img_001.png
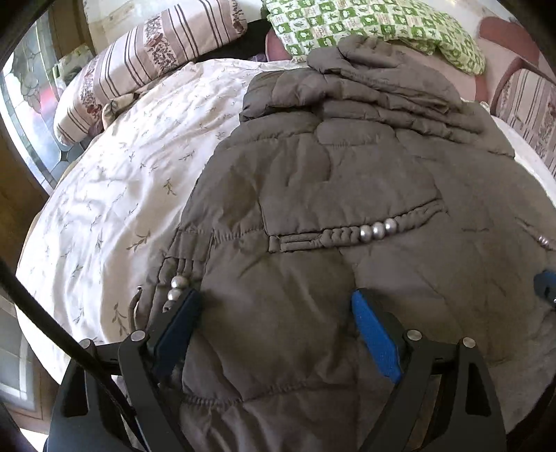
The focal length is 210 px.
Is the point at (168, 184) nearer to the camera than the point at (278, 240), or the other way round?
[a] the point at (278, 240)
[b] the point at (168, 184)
a
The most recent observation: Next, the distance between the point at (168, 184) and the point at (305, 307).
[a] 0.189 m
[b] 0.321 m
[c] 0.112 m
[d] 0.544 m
a
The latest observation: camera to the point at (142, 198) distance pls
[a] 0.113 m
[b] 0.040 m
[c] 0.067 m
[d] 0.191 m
d
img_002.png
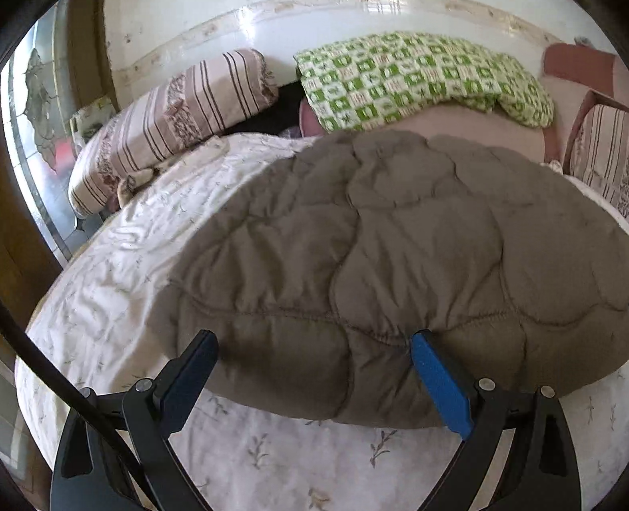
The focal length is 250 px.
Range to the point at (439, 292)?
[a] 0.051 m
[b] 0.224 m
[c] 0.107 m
c
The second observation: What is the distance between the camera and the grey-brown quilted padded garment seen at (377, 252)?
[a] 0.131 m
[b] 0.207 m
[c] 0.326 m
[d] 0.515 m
a
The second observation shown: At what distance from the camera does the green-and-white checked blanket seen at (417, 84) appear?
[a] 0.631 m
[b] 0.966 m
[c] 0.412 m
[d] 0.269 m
c
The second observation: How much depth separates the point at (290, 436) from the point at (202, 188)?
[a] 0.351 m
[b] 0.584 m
a
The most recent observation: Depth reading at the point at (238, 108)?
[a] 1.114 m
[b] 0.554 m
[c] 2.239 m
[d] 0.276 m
b
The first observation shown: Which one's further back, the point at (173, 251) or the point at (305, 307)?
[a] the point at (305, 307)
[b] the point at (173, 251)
b
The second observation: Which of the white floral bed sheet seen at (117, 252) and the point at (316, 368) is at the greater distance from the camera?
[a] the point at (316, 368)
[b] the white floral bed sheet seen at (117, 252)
b
